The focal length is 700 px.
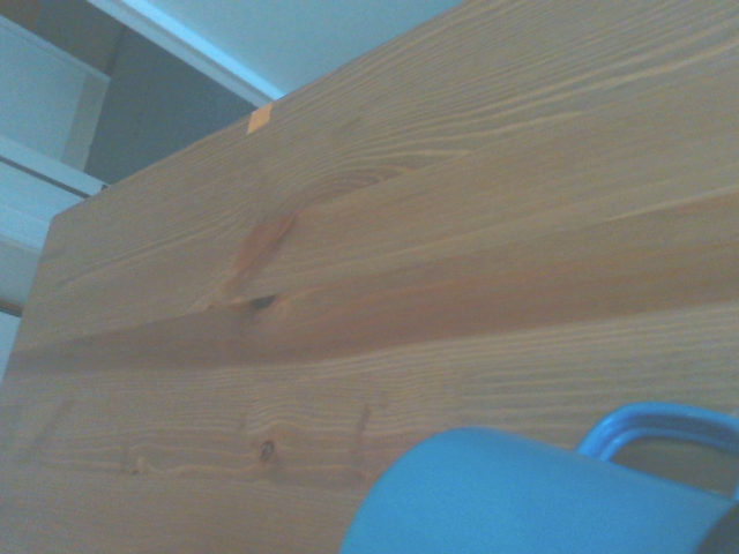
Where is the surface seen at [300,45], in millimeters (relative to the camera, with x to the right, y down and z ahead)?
(-76, -278, 813)

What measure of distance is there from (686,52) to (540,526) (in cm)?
17.5

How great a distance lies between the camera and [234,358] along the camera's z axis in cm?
35.3

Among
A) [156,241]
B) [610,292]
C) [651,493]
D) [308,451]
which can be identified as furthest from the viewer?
[156,241]

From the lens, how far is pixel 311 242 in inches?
13.44

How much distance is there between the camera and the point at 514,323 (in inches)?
9.51

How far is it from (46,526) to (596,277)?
1.217 feet

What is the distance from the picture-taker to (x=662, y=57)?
9.37 inches

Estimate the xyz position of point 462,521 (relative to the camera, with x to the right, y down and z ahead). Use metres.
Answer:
(0.019, 0.047, 0.139)

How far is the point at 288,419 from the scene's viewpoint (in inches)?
12.13

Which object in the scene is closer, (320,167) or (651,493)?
(651,493)

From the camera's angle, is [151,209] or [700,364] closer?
[700,364]

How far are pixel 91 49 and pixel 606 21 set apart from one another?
11.090ft

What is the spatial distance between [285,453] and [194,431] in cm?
7.6

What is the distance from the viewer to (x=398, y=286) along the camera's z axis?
288mm

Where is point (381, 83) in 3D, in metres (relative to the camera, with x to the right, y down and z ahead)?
(0.008, -0.100, 0.347)

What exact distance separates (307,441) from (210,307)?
12.3cm

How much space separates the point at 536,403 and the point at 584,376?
18 millimetres

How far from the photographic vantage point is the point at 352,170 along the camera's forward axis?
1.111 ft

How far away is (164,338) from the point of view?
0.411 m

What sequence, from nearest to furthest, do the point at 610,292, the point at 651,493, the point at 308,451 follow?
the point at 651,493 < the point at 610,292 < the point at 308,451

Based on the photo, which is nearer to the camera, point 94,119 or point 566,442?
point 566,442

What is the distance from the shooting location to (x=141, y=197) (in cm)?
50.7
